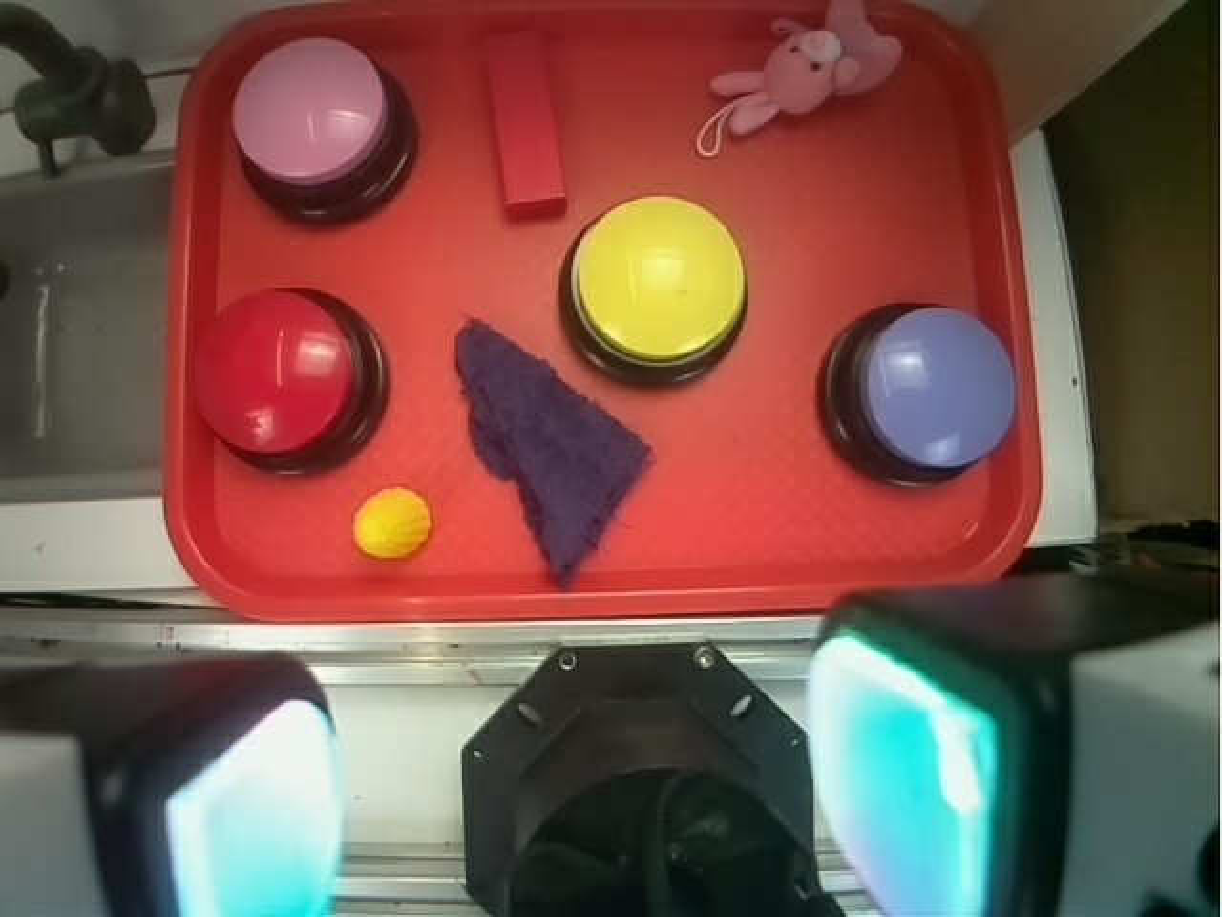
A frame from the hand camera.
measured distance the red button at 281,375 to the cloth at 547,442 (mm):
117
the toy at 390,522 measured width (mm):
34
